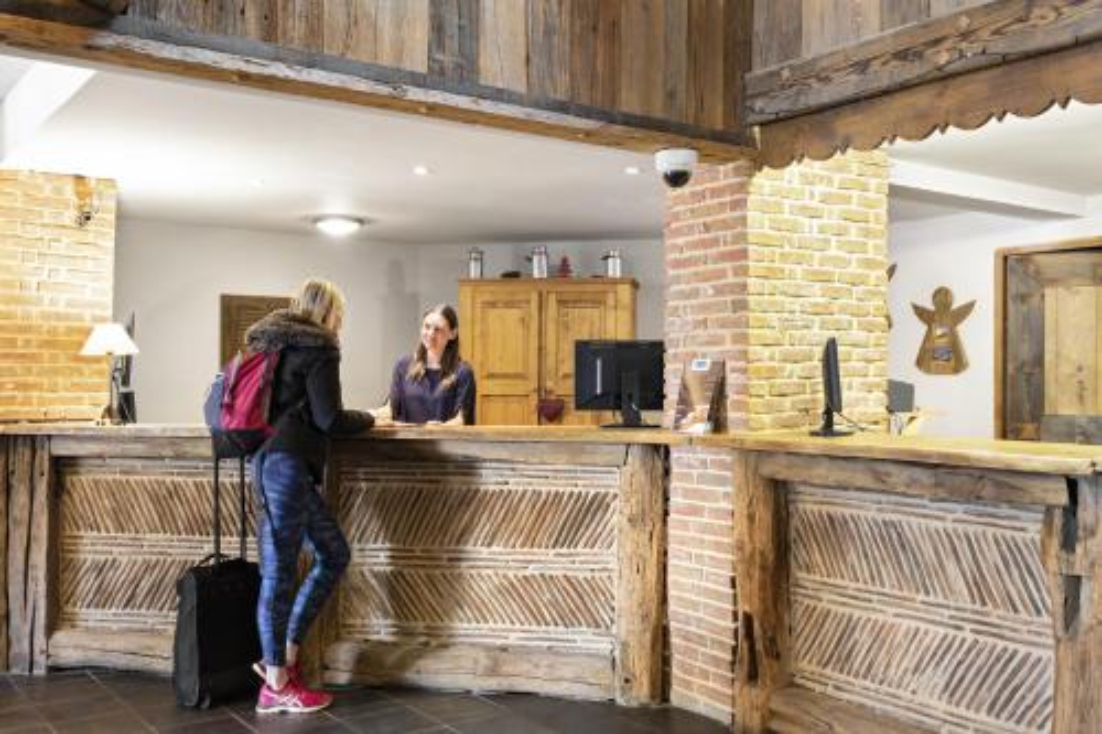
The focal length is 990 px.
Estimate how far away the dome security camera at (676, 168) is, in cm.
376.8
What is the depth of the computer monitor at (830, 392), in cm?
397.3
